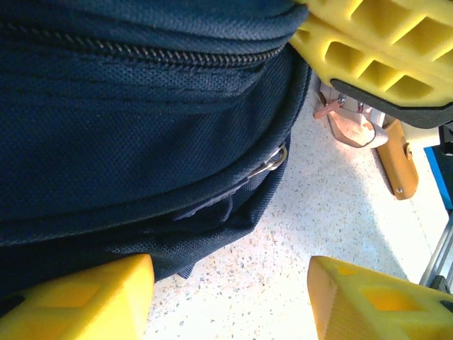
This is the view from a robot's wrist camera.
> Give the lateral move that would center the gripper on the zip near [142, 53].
About 0.018 meters to the left, I think.
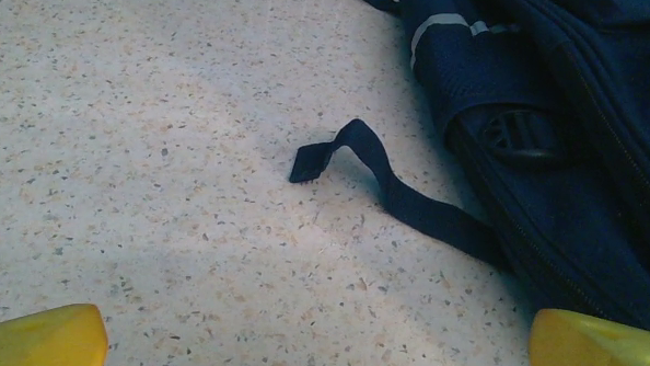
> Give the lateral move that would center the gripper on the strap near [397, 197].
About 0.042 meters to the right, I think.
